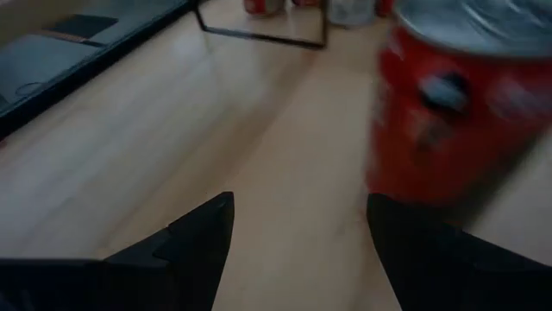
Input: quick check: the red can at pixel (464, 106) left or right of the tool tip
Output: Right, judging by the image.
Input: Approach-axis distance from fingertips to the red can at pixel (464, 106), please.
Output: That'd be 0.005 m.
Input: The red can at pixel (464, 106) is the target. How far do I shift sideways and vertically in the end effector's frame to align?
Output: Move the gripper 0.058 m to the right and 0.038 m up.
